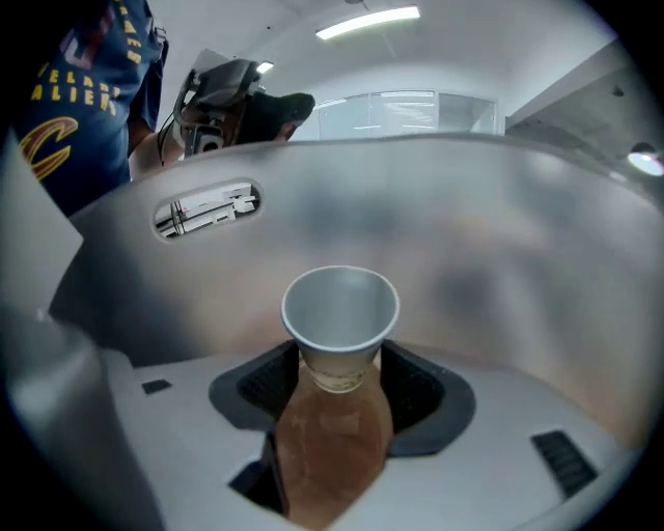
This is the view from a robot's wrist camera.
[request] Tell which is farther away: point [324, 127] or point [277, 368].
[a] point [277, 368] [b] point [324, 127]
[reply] [b]
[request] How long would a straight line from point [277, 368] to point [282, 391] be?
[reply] 1.8 cm.
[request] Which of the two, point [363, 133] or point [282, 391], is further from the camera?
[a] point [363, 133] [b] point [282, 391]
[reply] [a]
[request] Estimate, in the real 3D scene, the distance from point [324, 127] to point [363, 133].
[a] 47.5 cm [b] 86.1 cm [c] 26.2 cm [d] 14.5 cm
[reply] [b]
